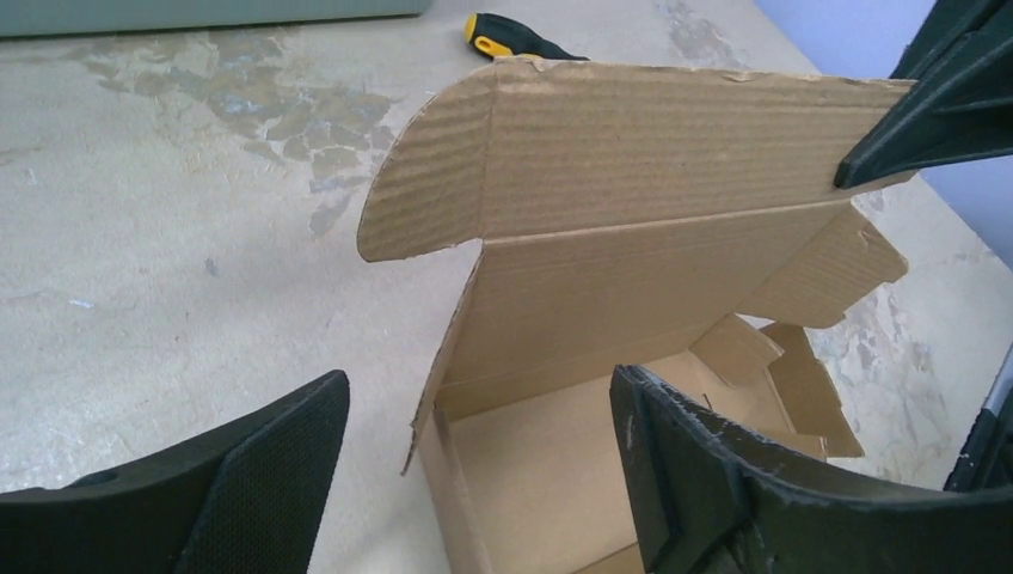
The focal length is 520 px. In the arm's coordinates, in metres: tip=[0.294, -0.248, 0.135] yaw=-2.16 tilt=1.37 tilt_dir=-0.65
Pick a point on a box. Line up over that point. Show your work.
Box: pixel (631, 178)
Going straight down, the gripper lands at: (429, 448)
Gap right in the image ≈ 0.032 m
Gap up in the image ≈ 0.050 m
Image right, in the arm's axes = (cos(yaw), sin(yaw)) = (cos(-2.16), sin(-2.16)) = (-0.556, -0.831)
Image up, in the arm's axes = (-sin(yaw), cos(yaw)) = (0.831, -0.556)
Move = gap right × image right + gap up × image up = 0.032 × (-0.556, -0.831) + 0.050 × (0.831, -0.556) = (0.024, -0.054) m
Target = tip + move = (0.294, -0.248) + (0.024, -0.054) = (0.318, -0.302) m
Distance to move = √(0.024² + (-0.054)²) = 0.059 m
Lined up already (within 0.02 m)? 0.059 ≥ 0.02, so no
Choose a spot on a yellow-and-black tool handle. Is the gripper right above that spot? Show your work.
Yellow-and-black tool handle: pixel (497, 35)
Going straight down, the gripper lands at: (429, 448)
Gap right in the image ≈ 0.024 m
Gap up in the image ≈ 0.292 m
Image right, in the arm's axes = (cos(yaw), sin(yaw)) = (cos(-2.16), sin(-2.16)) = (-0.556, -0.831)
Image up, in the arm's axes = (-sin(yaw), cos(yaw)) = (0.831, -0.556)
Move = gap right × image right + gap up × image up = 0.024 × (-0.556, -0.831) + 0.292 × (0.831, -0.556) = (0.229, -0.182) m
Target = tip + move = (0.294, -0.248) + (0.229, -0.182) = (0.523, -0.430) m
Distance to move = √(0.229² + (-0.182)²) = 0.293 m
Lined up (within 0.02 m)? 0.293 ≥ 0.02, so no
